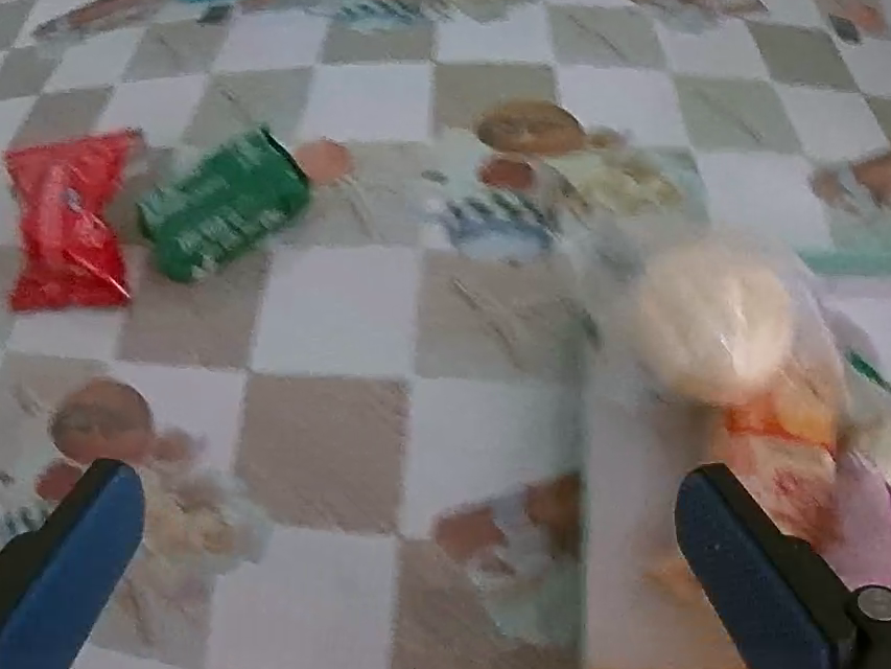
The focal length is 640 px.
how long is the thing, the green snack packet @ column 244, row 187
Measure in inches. 2.9 in
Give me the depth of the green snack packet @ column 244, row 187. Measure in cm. 27.7 cm
